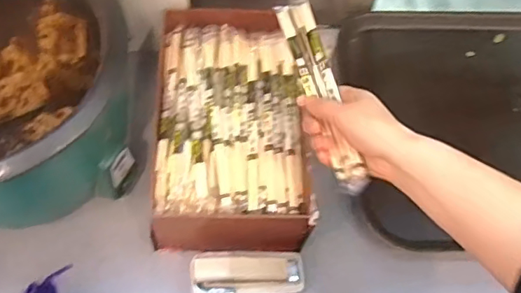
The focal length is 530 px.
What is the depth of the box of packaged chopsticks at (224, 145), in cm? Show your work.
Edge pixels: (235, 10), (235, 250)
Actual size ≈ 30.4 cm
Size in the image = 250 - 10 = 240 px
Depth = focal length * actual size / size in the image = 530 * 30.4 / 240 = 67.1 cm
